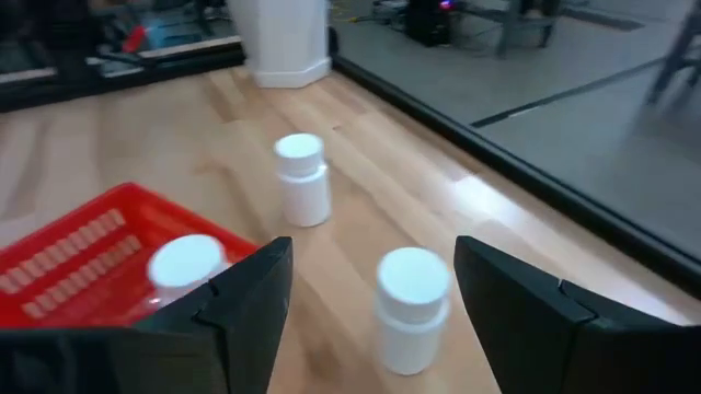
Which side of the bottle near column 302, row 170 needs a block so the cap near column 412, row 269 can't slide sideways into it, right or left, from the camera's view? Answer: right
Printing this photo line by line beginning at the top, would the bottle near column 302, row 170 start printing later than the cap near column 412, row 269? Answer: no
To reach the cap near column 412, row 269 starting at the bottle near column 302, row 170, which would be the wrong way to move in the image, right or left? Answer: left
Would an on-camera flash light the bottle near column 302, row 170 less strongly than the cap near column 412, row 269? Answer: yes
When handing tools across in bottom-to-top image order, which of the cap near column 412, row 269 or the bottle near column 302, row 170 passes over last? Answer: the bottle
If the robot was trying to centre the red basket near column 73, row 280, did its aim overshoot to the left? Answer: no
